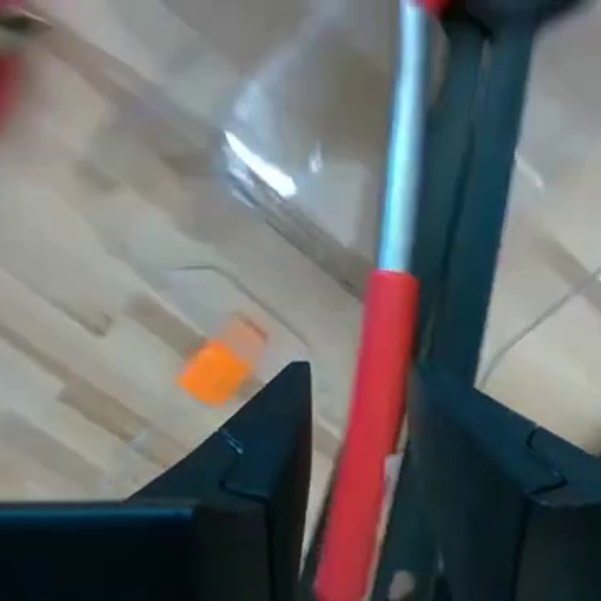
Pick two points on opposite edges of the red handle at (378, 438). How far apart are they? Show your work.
Real size ≈ 1.7 cm
Endpoints: (347, 433), (396, 442)
Apparent size = √((396 − 347)² + (442 − 433)²) = 50 px
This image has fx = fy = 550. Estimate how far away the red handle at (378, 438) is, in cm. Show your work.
Distance from the camera = focal length × real size / apparent size = 550 × 1.7 / 50 = 18.7 cm
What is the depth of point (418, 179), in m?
0.195
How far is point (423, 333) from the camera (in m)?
0.200
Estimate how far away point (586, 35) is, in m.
0.248
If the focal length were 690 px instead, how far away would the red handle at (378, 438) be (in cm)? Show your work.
Distance from the camera = focal length × real size / apparent size = 690 × 1.7 / 50 = 23.5 cm
